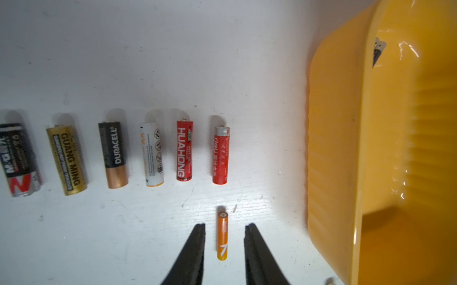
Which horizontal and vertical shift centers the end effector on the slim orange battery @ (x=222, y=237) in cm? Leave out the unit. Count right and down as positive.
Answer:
(+0, +6)
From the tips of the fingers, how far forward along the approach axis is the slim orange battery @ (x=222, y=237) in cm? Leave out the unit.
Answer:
3
